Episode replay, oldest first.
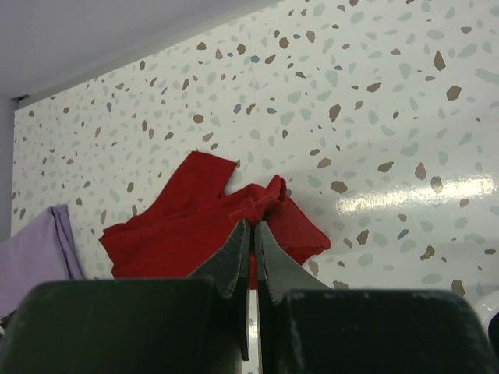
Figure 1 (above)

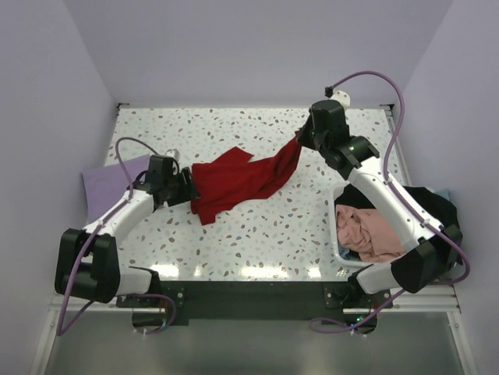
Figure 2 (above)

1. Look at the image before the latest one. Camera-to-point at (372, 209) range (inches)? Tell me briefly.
The point at (372, 209) sits about 15 inches away.
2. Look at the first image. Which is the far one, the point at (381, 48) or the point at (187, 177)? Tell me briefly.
Probably the point at (187, 177).
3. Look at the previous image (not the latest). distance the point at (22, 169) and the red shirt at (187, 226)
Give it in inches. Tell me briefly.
Straight line: 19 inches.
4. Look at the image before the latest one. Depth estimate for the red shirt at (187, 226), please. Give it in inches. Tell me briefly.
It's roughly 17 inches from the lens.
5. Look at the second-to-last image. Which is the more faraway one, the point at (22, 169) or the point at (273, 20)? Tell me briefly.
That's the point at (22, 169).
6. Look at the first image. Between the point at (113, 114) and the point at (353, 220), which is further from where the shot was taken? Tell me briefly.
Farther: the point at (113, 114)
